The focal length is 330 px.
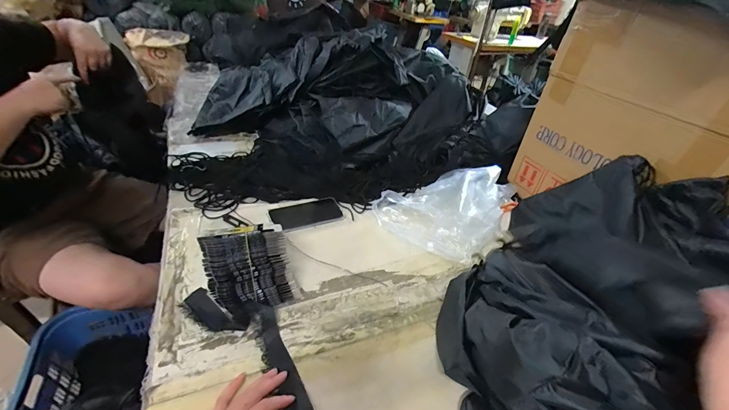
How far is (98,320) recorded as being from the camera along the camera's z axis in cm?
98.7

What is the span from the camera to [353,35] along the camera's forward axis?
1070mm

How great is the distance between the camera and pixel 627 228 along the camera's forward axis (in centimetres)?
58.3

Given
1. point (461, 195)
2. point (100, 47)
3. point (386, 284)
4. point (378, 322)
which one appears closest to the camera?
point (378, 322)

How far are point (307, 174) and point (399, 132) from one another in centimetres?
31.5

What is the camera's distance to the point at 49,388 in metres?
0.845

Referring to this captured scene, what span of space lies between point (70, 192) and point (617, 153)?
51.82 inches

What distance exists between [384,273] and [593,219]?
420 mm

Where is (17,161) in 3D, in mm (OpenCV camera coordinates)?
(-843, -107, 794)

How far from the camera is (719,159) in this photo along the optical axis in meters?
0.507

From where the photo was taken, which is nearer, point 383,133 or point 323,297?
point 323,297

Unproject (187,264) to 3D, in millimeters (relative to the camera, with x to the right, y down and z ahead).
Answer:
(-315, 106, 580)

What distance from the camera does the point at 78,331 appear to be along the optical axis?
95.9 centimetres

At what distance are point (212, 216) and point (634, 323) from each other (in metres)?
0.698

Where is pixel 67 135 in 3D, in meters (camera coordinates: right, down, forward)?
(-1.043, -0.245, 1.145)

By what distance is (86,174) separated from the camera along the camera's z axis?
886 millimetres

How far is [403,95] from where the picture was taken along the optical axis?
997 mm

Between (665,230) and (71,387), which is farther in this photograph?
(71,387)

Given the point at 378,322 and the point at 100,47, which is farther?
the point at 100,47

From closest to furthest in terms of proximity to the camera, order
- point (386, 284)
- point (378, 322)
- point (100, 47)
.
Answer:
point (378, 322), point (386, 284), point (100, 47)

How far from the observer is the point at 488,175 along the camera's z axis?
736 mm

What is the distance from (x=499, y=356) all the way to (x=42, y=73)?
1325 millimetres

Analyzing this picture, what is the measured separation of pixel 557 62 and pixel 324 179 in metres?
0.566
